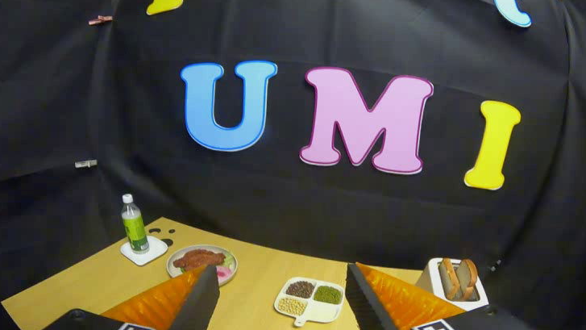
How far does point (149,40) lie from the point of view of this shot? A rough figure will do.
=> 0.69 meters
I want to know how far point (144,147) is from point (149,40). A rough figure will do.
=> 0.44 meters
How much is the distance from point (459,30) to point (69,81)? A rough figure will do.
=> 1.31 meters
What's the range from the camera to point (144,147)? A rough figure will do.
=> 0.85 meters
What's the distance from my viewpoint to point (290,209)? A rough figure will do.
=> 0.77 meters
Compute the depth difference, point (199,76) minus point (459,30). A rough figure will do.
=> 0.20 meters
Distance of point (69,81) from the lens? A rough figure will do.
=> 0.70 meters
